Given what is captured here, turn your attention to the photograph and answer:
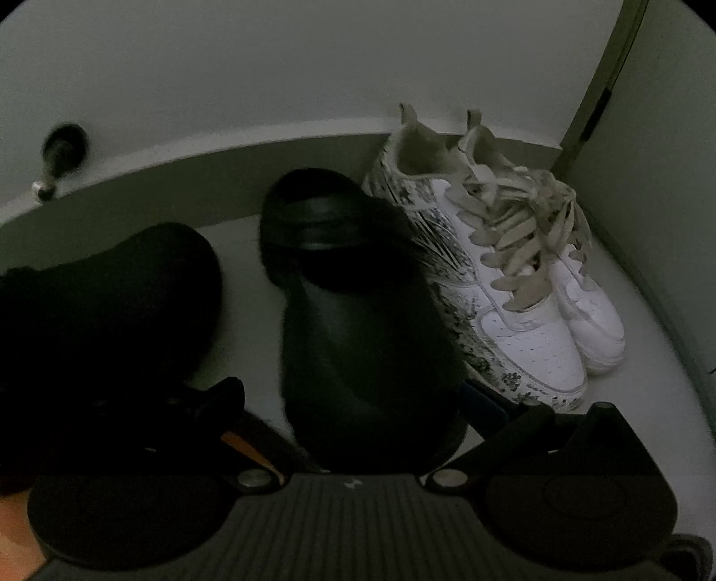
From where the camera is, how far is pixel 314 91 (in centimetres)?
24.9

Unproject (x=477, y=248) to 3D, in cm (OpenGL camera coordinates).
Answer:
(8.1, 3.9, -22.0)

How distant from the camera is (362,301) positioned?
0.17 meters

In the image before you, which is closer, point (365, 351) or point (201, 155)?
point (365, 351)

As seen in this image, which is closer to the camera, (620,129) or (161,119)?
(161,119)

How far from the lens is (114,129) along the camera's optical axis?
185 millimetres

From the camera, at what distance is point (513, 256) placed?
8.57 inches

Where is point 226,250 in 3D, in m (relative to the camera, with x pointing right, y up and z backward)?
(-0.122, 0.049, -0.281)

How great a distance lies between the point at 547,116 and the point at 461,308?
381mm

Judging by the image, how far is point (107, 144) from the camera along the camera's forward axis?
0.622 feet

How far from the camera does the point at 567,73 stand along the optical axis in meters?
0.32

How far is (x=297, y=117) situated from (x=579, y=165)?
1.529 feet

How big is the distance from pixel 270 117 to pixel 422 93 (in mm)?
158

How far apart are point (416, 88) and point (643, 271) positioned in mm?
434

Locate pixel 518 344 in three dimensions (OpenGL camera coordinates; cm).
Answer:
(10.9, -2.8, -21.0)

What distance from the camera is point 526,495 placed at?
4.9cm

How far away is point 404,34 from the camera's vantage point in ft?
0.76

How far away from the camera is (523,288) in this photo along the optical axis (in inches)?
8.47

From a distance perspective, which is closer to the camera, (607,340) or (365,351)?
(365,351)

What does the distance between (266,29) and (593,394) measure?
0.43 m

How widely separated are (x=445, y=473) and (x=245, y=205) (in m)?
0.29

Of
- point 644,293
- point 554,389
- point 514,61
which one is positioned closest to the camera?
point 554,389

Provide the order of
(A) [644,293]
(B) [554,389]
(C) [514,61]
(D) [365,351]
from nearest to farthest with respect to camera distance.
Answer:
(D) [365,351] < (B) [554,389] < (C) [514,61] < (A) [644,293]
